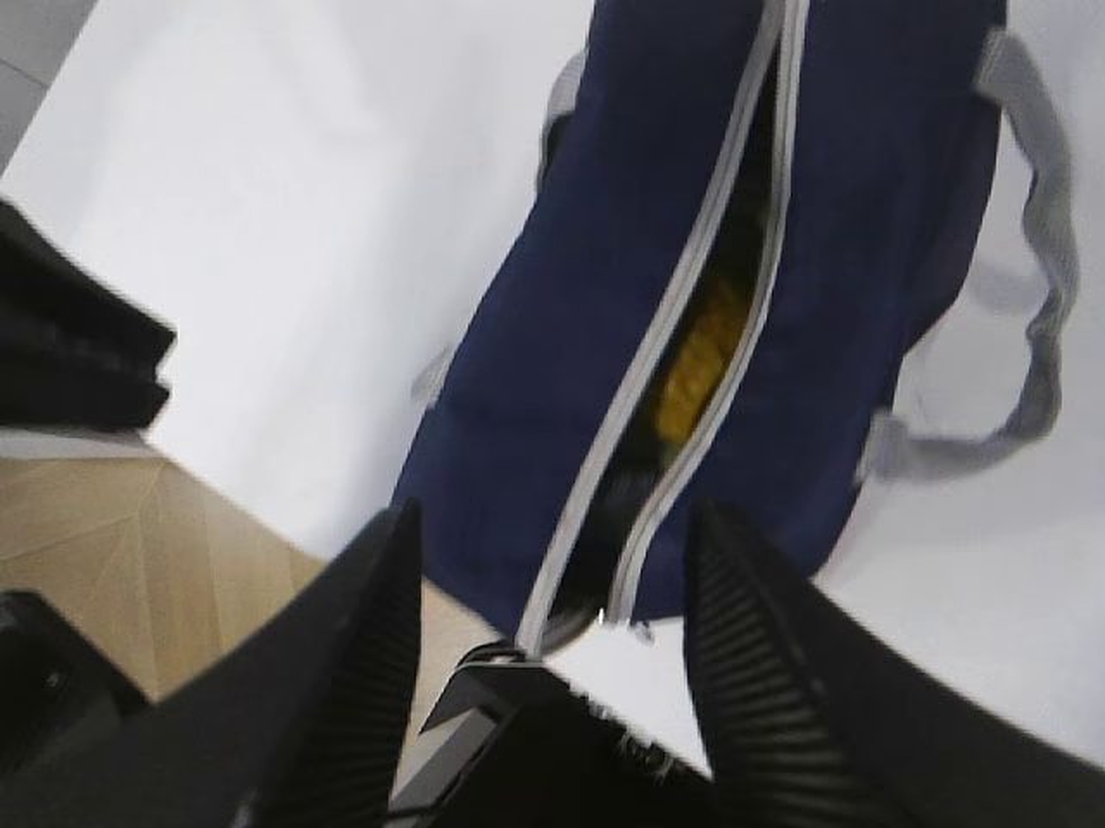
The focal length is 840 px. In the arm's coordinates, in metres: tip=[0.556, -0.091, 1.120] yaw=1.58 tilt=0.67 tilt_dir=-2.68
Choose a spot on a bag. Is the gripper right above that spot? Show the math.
Bag: at (722, 176)
Where the gripper would land: (745, 532)
Error right in the picture ≈ 0.016 m, ignoring height (the point only appears left of the landing spot because of the viewpoint)
Error up in the picture ≈ 0.103 m
Picture right, in the arm's axes = (cos(yaw), sin(yaw)) = (cos(1.58), sin(1.58)) = (-0.009, 1.000)
Picture up, in the arm's axes = (-sin(yaw), cos(yaw)) = (-1.000, -0.009)
Move = error right * picture right + error up * picture up = 0.016 * (-0.009, 1.000) + 0.103 * (-1.000, -0.009) = (-0.103, 0.015) m
Goal = tip + move = (0.556, -0.091) + (-0.103, 0.015) = (0.453, -0.076) m
Distance to move = sqrt((-0.103)^2 + 0.015^2) = 0.104 m
Lined up (within 0.02 m)? 0.104 >= 0.02, so no
